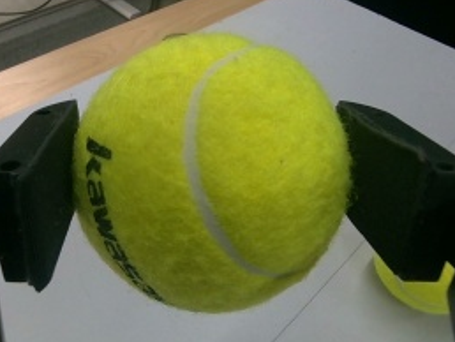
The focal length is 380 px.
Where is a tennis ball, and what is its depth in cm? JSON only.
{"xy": [210, 180], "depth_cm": 7.6}
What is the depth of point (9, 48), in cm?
157.2
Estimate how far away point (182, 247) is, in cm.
8.0
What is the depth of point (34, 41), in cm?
161.3
